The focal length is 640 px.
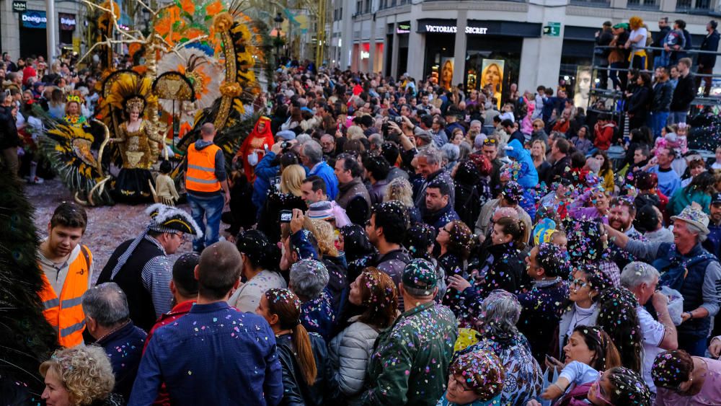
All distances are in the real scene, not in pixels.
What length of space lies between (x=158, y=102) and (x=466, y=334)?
9.07 metres

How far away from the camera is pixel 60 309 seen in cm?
409

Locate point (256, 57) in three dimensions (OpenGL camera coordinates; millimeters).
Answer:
(-1963, 2744, -12133)

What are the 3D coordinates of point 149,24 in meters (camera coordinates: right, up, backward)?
(-4.75, 4.01, -14.51)

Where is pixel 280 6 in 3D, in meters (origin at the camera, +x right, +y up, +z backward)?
(-1.95, 4.83, -15.79)

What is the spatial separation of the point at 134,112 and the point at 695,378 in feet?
29.6

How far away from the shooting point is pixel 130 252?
4.29 m

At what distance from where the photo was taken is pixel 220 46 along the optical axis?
1288 cm

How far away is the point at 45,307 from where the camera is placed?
12.9ft

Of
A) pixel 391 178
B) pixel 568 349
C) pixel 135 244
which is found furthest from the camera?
pixel 391 178

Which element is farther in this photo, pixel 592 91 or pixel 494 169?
pixel 592 91

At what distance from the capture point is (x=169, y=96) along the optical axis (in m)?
11.2

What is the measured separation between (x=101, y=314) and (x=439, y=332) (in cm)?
179

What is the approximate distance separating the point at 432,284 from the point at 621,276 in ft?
5.32

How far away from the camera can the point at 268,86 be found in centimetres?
1308

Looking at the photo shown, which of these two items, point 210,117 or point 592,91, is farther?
point 592,91

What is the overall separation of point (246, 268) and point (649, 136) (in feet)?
25.7

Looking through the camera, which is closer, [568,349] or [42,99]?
[568,349]

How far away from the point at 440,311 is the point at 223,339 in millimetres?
1342

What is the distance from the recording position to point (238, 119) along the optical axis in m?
11.6

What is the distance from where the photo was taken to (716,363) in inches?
143

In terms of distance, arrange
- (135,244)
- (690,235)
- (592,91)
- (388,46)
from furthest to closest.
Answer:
(388,46), (592,91), (690,235), (135,244)

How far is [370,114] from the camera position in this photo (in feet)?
42.3
